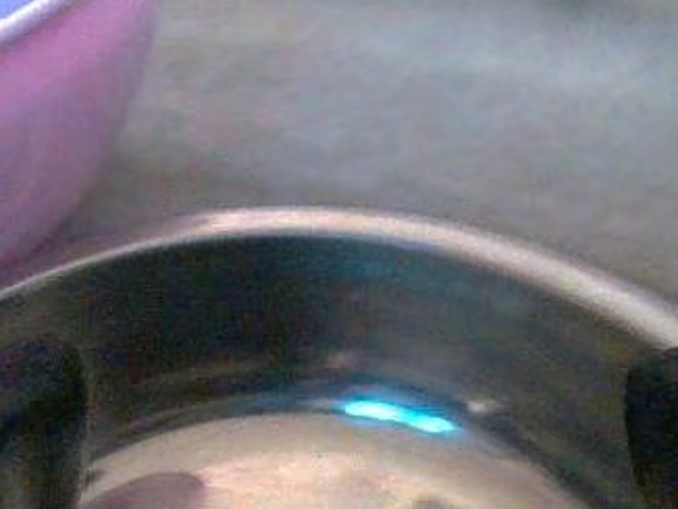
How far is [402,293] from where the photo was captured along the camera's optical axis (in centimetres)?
12.9

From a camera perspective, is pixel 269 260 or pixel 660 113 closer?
pixel 269 260

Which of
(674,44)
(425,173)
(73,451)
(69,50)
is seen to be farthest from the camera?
(674,44)

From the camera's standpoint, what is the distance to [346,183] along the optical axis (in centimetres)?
17.5

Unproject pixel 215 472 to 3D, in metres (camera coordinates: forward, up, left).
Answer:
(0.126, -0.033, 0.019)

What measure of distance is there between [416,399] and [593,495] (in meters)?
0.029

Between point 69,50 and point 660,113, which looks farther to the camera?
point 660,113

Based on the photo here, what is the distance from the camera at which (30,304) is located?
121 mm

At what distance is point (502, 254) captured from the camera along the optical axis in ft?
0.419

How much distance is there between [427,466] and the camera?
0.124 meters

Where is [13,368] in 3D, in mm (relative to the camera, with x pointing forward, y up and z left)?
(81, -11, 32)

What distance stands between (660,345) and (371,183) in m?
0.073

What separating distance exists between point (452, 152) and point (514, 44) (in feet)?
0.154

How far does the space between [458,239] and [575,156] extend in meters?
0.064

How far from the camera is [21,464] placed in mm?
71

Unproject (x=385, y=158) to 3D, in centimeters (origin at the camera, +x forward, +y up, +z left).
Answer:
(18.1, 2.0, -1.0)

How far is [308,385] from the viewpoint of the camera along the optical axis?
0.132 m

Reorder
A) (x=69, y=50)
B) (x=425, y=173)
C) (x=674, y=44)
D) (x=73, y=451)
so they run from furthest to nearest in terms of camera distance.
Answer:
(x=674, y=44)
(x=425, y=173)
(x=69, y=50)
(x=73, y=451)

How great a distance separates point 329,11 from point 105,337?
0.131 meters

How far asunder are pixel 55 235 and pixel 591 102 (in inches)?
4.75

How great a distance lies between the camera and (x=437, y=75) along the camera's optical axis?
20.4cm

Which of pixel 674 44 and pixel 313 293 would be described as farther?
pixel 674 44

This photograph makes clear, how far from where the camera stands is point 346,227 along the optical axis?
0.129 m
